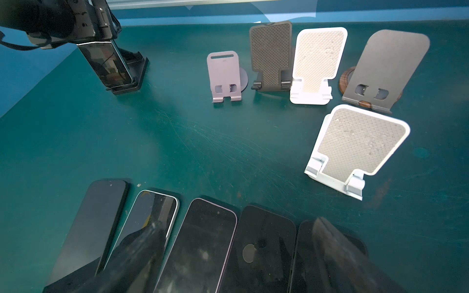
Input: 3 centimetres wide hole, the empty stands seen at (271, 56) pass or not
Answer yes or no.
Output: No
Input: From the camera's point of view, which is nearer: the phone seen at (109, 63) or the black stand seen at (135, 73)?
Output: The phone
